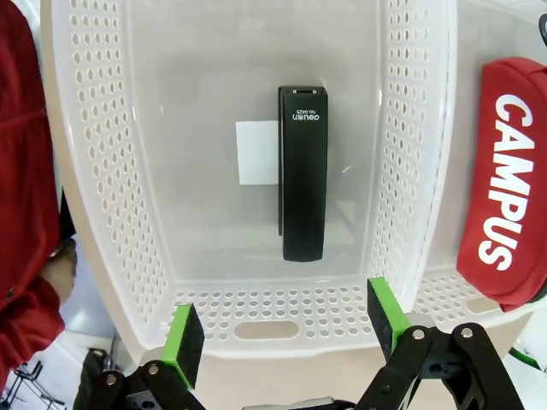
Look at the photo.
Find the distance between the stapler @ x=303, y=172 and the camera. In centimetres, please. Roughly 19.4 cm.
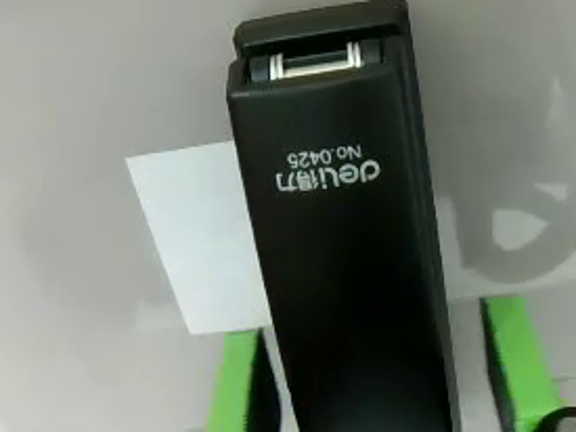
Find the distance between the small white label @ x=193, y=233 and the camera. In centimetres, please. Roughly 16.9 cm.
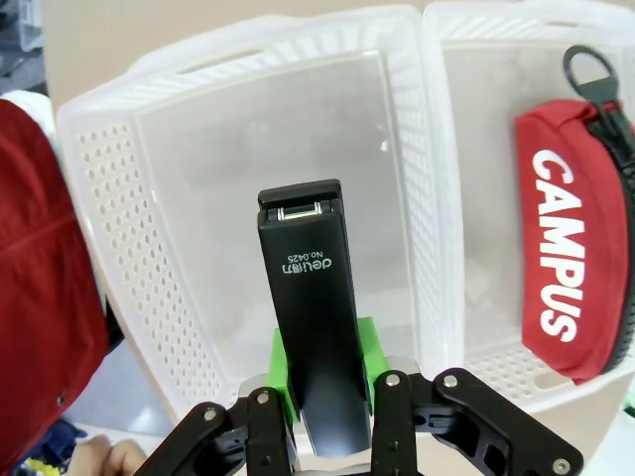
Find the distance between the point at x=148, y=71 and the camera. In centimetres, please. Roughly 15.7 cm.
